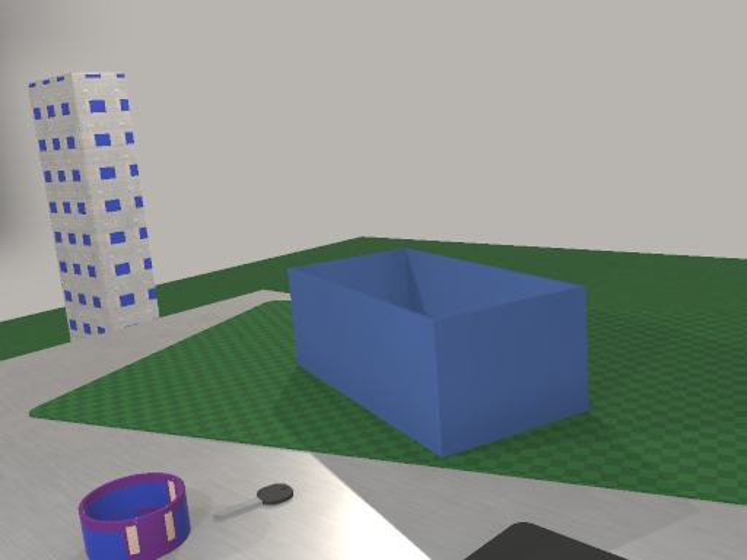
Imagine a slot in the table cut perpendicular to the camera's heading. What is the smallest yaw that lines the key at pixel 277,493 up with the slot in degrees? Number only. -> 33
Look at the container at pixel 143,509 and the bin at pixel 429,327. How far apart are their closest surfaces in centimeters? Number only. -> 17.3
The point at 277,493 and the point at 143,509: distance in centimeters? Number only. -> 8.6
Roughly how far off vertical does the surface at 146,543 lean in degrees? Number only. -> 0
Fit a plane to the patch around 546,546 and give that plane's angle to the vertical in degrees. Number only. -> 90
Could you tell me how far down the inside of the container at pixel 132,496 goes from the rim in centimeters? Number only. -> 2.3
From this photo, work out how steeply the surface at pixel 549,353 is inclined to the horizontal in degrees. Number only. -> 90
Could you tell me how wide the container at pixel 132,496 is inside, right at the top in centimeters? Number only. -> 5.7
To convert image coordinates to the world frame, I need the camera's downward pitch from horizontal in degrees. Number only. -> 12
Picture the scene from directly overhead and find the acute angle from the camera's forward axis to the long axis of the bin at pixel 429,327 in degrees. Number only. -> 27
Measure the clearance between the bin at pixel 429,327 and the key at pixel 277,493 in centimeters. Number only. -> 10.5
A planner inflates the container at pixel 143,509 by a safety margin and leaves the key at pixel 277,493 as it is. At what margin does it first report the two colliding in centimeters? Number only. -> 1.5
